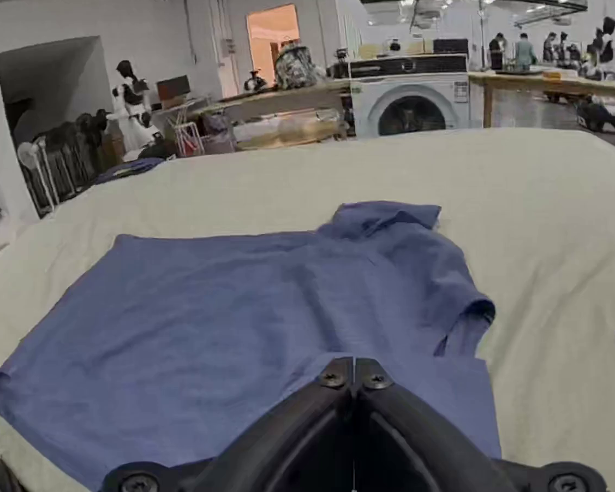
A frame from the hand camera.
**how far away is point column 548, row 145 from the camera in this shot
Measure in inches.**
26.9 inches

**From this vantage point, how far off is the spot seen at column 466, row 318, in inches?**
11.1 inches

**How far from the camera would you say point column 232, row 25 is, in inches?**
217.0 inches

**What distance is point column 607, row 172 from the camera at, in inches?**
19.0 inches

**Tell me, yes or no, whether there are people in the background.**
Yes, several people are visible in the background at the upper right.

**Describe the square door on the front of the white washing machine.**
The door on the front of the white washing machine is round, not square.

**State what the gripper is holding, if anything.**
The gripper's jaws are closed with no object visibly held between them.

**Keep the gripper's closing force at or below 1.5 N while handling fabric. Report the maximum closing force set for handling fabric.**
1.5 N

